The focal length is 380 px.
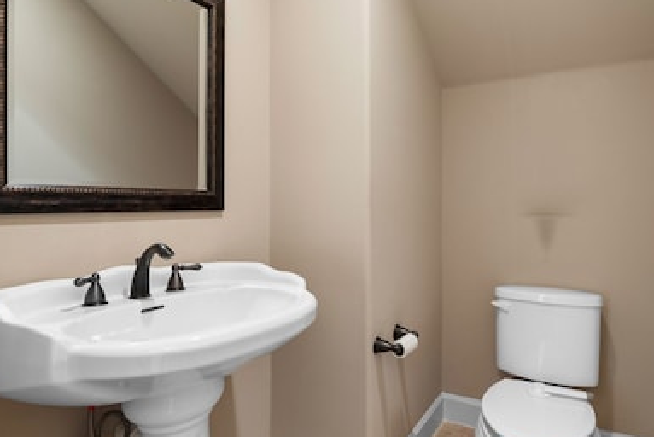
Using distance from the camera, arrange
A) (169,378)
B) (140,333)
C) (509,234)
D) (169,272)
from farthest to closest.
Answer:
(509,234)
(169,272)
(140,333)
(169,378)

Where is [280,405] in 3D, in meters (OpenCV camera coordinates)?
(-0.15, 0.71, 1.50)

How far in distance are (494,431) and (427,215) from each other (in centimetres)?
91

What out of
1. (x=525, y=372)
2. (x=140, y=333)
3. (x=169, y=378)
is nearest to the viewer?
(x=169, y=378)

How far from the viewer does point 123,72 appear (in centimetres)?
121

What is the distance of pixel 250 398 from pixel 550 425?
103cm

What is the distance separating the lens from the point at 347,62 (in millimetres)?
1261

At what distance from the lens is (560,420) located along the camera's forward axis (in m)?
1.08

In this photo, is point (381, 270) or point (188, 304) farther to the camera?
point (381, 270)

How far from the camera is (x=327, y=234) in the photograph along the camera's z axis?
1340mm

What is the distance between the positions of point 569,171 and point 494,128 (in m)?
0.39

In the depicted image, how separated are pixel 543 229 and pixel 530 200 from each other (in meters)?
0.15

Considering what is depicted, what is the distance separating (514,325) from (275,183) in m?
1.11

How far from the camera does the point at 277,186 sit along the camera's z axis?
1.49 meters

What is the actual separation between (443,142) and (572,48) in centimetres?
69

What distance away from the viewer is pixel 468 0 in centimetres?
145

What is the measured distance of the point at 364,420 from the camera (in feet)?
4.16

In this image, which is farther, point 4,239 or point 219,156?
point 219,156

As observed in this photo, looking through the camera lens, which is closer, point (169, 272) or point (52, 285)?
point (52, 285)

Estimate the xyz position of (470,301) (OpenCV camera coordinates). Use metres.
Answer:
(0.73, 0.41, 1.79)

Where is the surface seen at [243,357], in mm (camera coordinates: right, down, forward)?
(-144, 264, 766)

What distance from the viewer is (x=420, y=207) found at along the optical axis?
1.64 m

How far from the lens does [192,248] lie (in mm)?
1304
